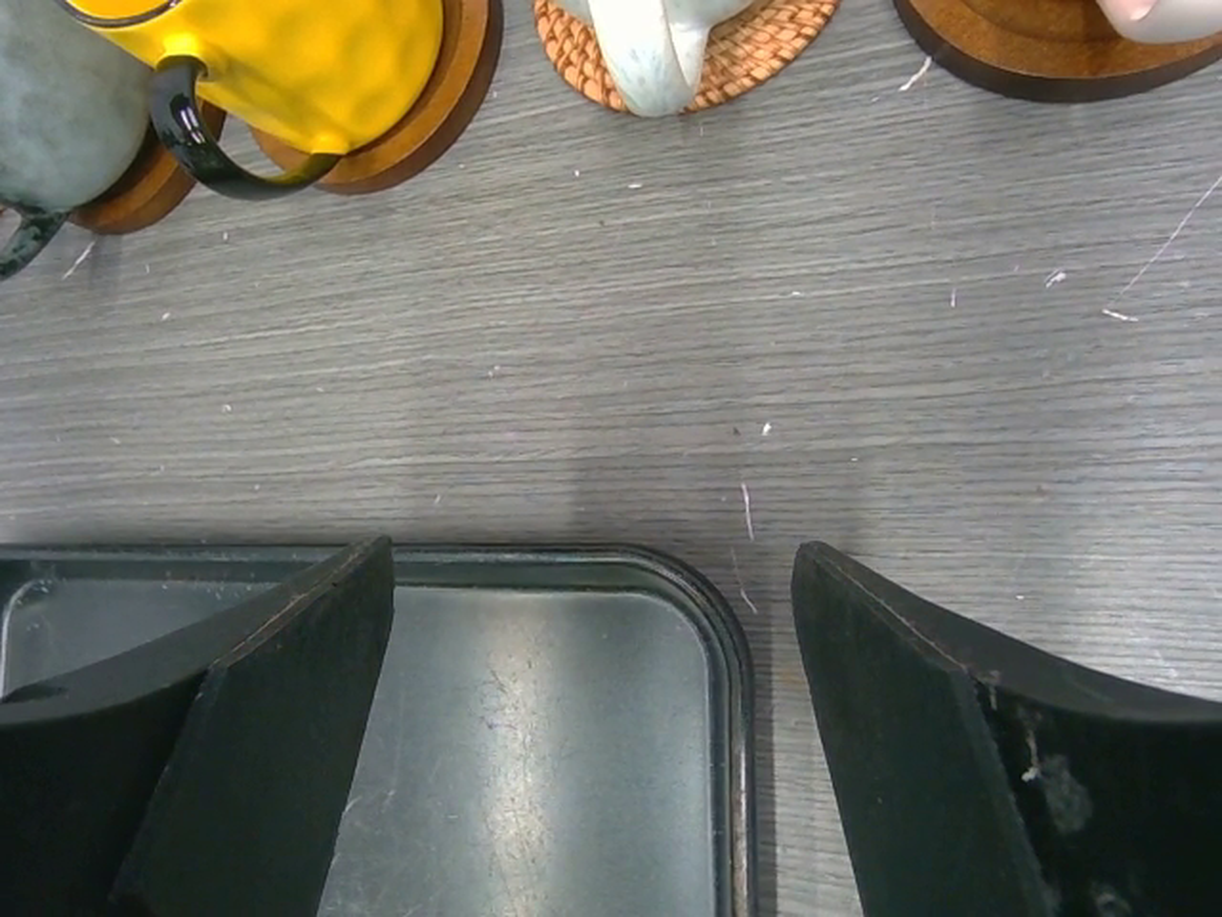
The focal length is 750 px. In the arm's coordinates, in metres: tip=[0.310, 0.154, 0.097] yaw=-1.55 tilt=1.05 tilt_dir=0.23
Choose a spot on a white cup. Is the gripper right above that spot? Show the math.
White cup: pixel (652, 39)
Spot straight below the gripper: (669, 560)
Offset right in the image ≈ 0.013 m (as if seen from straight overhead; perspective puts the point's pixel left of the landing spot)
Offset up in the image ≈ 0.113 m
Image right, in the arm's axes = (cos(yaw), sin(yaw)) = (cos(-1.55), sin(-1.55)) = (0.021, -1.000)
Image up, in the arm's axes = (-sin(yaw), cos(yaw)) = (1.000, 0.021)
Move = offset right × image right + offset up × image up = 0.013 × (0.021, -1.000) + 0.113 × (1.000, 0.021) = (0.113, -0.011) m
New position = tip + move = (0.310, 0.154) + (0.113, -0.011) = (0.423, 0.143) m
Distance to move = √(0.113² + (-0.011)²) = 0.114 m
Lined up (within 0.02 m)? 0.114 ≥ 0.02, so no
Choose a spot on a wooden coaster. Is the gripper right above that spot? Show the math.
Wooden coaster: pixel (1024, 48)
Spot straight below the gripper: (669, 560)
Offset right in the image ≈ 0.098 m
Offset up in the image ≈ 0.134 m
Image right, in the arm's axes = (cos(yaw), sin(yaw)) = (cos(-1.55), sin(-1.55)) = (0.021, -1.000)
Image up, in the arm's axes = (-sin(yaw), cos(yaw)) = (1.000, 0.021)
Move = offset right × image right + offset up × image up = 0.098 × (0.021, -1.000) + 0.134 × (1.000, 0.021) = (0.136, -0.095) m
New position = tip + move = (0.310, 0.154) + (0.136, -0.095) = (0.446, 0.059) m
Distance to move = √(0.136² + (-0.095)²) = 0.166 m
Lined up (within 0.02 m)? 0.166 ≥ 0.02, so no
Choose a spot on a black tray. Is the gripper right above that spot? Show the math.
Black tray: pixel (554, 765)
Spot straight below the gripper: (669, 560)
Offset right in the image ≈ -0.044 m
Offset up in the image ≈ -0.063 m
Image right, in the arm's axes = (cos(yaw), sin(yaw)) = (cos(-1.55), sin(-1.55)) = (0.021, -1.000)
Image up, in the arm's axes = (-sin(yaw), cos(yaw)) = (1.000, 0.021)
Move = offset right × image right + offset up × image up = -0.044 × (0.021, -1.000) + (-0.063) × (1.000, 0.021) = (-0.064, 0.043) m
New position = tip + move = (0.310, 0.154) + (-0.064, 0.043) = (0.246, 0.197) m
Distance to move = √((-0.064)² + 0.043²) = 0.077 m
Lined up (within 0.02 m)? 0.077 ≥ 0.02, so no
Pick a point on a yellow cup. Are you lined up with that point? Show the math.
Yellow cup: pixel (319, 75)
Spot straight below the gripper: (669, 560)
Offset right in the image ≈ -0.097 m
Offset up in the image ≈ 0.146 m
Image right, in the arm's axes = (cos(yaw), sin(yaw)) = (cos(-1.55), sin(-1.55)) = (0.021, -1.000)
Image up, in the arm's axes = (-sin(yaw), cos(yaw)) = (1.000, 0.021)
Move = offset right × image right + offset up × image up = -0.097 × (0.021, -1.000) + 0.146 × (1.000, 0.021) = (0.144, 0.100) m
New position = tip + move = (0.310, 0.154) + (0.144, 0.100) = (0.454, 0.254) m
Distance to move = √(0.144² + 0.100²) = 0.175 m
Lined up (within 0.02 m)? 0.175 ≥ 0.02, so no
